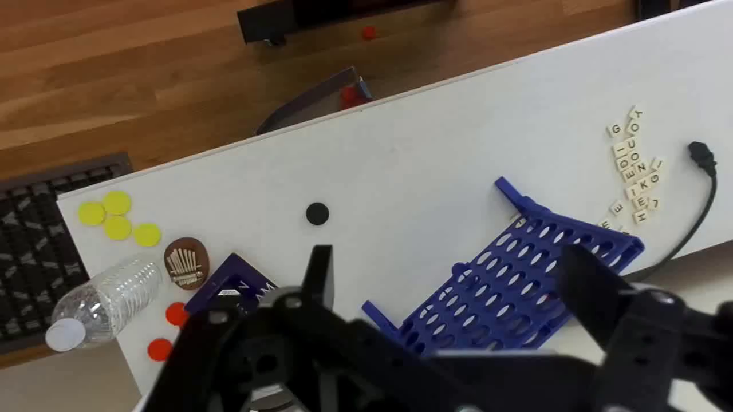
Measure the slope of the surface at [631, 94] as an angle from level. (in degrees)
0°
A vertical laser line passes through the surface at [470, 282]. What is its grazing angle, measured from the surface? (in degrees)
1°
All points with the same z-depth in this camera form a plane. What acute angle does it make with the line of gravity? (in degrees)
80°
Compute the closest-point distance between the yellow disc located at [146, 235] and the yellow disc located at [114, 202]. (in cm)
2.3cm
